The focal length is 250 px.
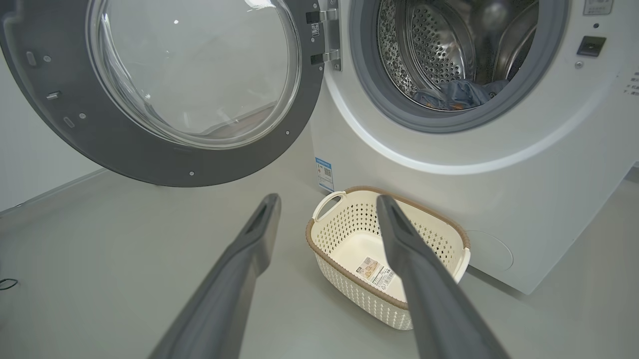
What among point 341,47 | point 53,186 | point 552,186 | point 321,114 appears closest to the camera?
point 552,186

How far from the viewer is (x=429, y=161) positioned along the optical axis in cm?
46.0

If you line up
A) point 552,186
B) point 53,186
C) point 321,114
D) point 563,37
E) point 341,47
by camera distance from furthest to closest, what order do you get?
1. point 53,186
2. point 321,114
3. point 341,47
4. point 552,186
5. point 563,37

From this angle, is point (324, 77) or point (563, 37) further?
point (324, 77)

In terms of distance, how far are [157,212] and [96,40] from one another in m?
0.60

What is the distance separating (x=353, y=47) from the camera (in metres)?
0.45

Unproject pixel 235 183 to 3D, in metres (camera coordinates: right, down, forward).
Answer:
(-0.275, 0.015, 0.830)

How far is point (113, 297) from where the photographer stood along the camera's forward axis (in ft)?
1.75

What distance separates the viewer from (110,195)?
2.715ft

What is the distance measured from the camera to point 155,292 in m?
0.54

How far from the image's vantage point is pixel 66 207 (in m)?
0.80

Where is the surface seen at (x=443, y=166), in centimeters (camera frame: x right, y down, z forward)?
(22.8, -2.2, 44.2)

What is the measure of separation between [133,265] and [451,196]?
74.2 cm

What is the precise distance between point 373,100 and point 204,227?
549 millimetres

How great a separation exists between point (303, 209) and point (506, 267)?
479 millimetres

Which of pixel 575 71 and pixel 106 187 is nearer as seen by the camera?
pixel 575 71

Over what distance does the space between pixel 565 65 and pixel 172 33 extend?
0.48 m

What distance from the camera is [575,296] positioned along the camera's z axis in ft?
1.48

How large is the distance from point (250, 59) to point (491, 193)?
436 mm

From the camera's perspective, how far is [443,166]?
1.454 feet

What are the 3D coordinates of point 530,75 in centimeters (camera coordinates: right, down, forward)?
(26.9, -13.1, 29.9)

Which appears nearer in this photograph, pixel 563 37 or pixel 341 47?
pixel 563 37

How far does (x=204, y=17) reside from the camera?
311mm
